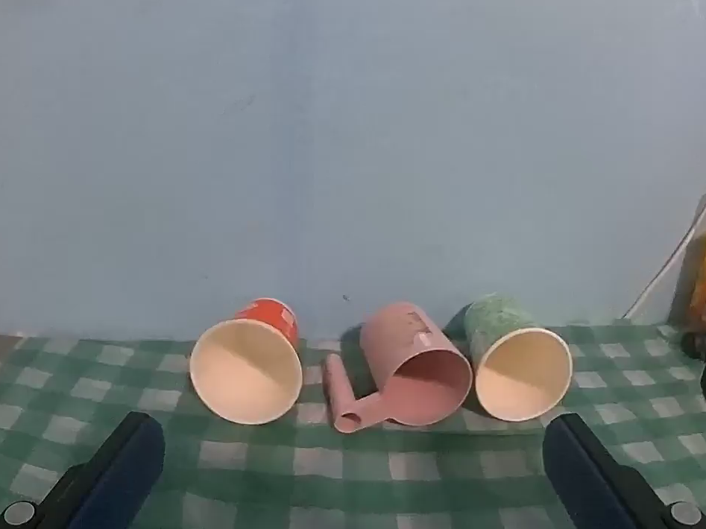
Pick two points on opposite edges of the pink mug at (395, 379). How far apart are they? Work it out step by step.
True size ≈ 11.2 cm
Edges: (340, 431), (444, 334)
Size in the image = √((444 − 340)² + (431 − 334)²) = 142 px
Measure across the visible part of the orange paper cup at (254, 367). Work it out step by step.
True size ≈ 8.7 cm
Edges: (225, 321), (284, 414)
Size in the image = √((284 − 225)² + (414 − 321)²) = 110 px
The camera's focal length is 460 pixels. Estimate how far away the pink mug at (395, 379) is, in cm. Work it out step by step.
Distance = focal length × true size ÷ size in the image = 460 × 11.2 ÷ 142 = 36.3 cm
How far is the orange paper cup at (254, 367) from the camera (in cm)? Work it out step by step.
Distance = focal length × true size ÷ size in the image = 460 × 8.7 ÷ 110 = 36.4 cm
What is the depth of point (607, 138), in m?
0.439
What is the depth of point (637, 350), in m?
0.483
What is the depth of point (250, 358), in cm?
37.7
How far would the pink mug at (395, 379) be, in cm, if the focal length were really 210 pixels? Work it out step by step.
Distance = focal length × true size ÷ size in the image = 210 × 11.2 ÷ 142 = 16.6 cm
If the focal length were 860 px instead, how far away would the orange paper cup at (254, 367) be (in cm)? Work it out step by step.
Distance = focal length × true size ÷ size in the image = 860 × 8.7 ÷ 110 = 68.0 cm
